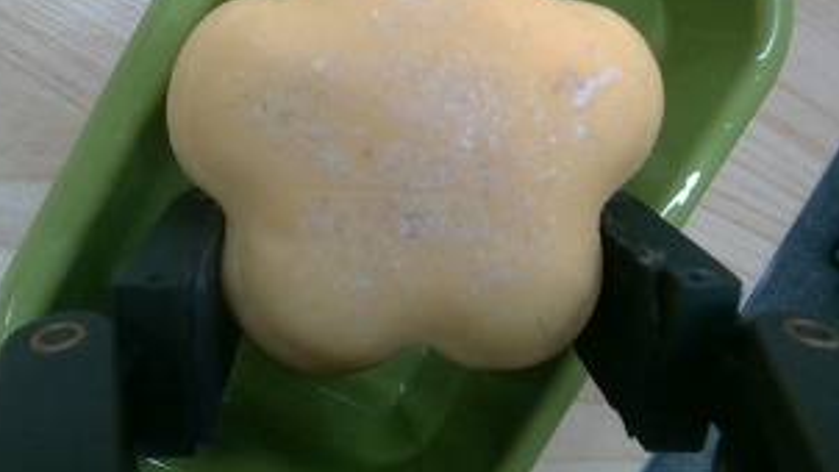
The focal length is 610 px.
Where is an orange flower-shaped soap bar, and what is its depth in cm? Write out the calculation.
Location: (412, 104)
Opposite edges: (219, 8), (593, 302)
Span in the image = √((593 - 219)² + (302 - 8)²) = 476 px
Real span ≈ 6.0 cm
Distance from the camera = focal length × real span / span in the image = 610 × 6.0 / 476 = 7.7 cm
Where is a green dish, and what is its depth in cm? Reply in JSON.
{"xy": [390, 451], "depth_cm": 12.8}
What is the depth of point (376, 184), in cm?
7.2
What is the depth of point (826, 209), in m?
0.96
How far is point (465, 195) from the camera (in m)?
0.07
